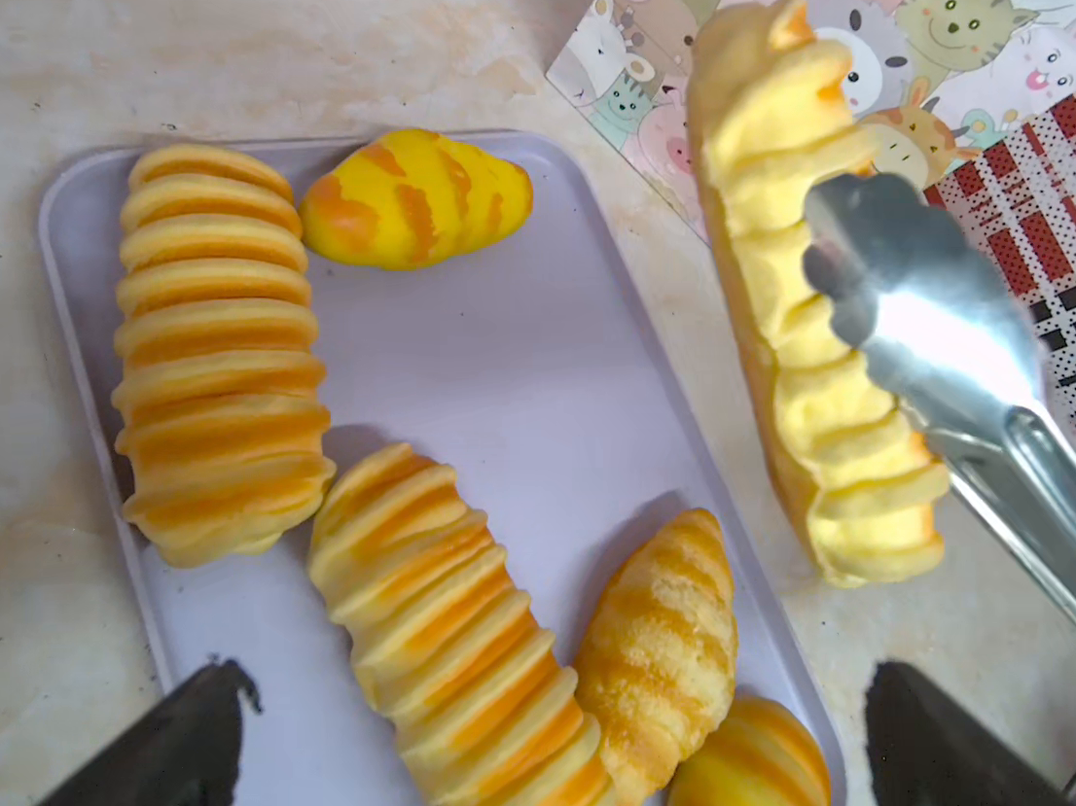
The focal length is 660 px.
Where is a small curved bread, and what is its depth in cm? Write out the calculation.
Location: (459, 673)
Edge pixels: (377, 710), (537, 624)
Span in the image = sqrt((537 - 377)^2 + (710 - 624)^2) = 182 px
True span: about 6.0 cm
Depth = focal length * true span / span in the image = 660 * 6.0 / 182 = 21.8 cm
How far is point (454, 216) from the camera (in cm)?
30.6
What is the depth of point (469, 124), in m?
0.383
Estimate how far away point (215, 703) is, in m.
0.092
